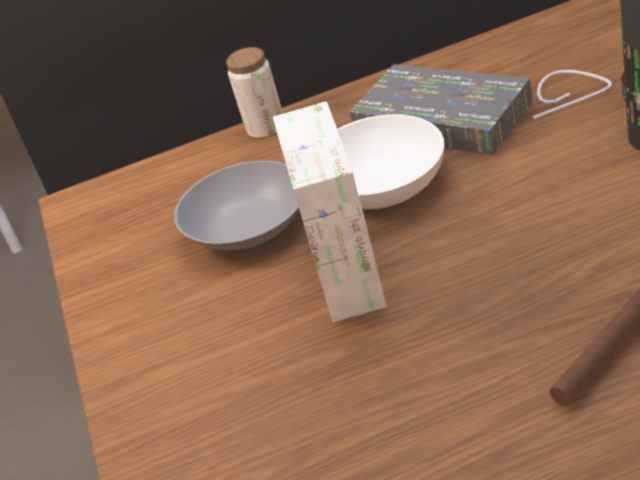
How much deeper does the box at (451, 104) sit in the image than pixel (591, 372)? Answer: by 0.42 meters
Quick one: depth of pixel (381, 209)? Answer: The depth is 1.43 meters.
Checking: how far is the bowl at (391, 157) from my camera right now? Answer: Close to 1.51 meters.
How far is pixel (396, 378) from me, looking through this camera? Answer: It's roughly 1.18 meters from the lens.
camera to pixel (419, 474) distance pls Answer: It's 1.07 meters away.
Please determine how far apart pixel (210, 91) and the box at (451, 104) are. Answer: It comes to 0.57 meters.
